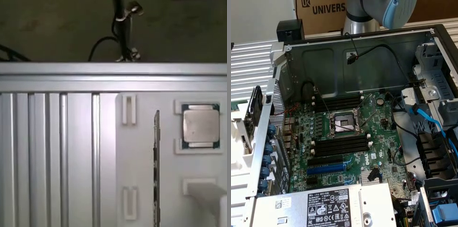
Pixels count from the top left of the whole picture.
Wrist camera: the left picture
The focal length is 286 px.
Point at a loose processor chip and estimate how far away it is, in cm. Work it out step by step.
Location: (200, 127)
Edge pixels: (200, 104), (200, 147)
Span in the image = 147 - 104 = 43 px
Physical span ≈ 4.9 cm
Depth = focal length * physical span / span in the image = 286 * 4.9 / 43 = 32.6 cm
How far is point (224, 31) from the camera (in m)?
1.174
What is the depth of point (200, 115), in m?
0.323
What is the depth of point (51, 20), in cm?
116.7
